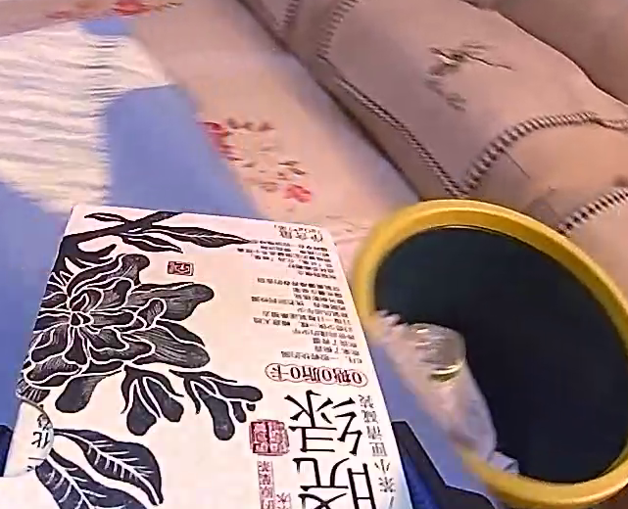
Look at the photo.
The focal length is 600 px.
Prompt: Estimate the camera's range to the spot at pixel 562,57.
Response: 135.6 centimetres.

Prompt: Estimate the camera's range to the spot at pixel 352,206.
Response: 118.0 centimetres.

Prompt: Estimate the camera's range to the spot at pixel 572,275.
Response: 43.3 centimetres.

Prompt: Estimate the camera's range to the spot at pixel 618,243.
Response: 85.3 centimetres.

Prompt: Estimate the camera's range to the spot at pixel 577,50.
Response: 136.4 centimetres.

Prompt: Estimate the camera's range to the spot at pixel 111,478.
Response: 8.3 centimetres.

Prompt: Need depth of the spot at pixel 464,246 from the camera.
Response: 45.3 centimetres.

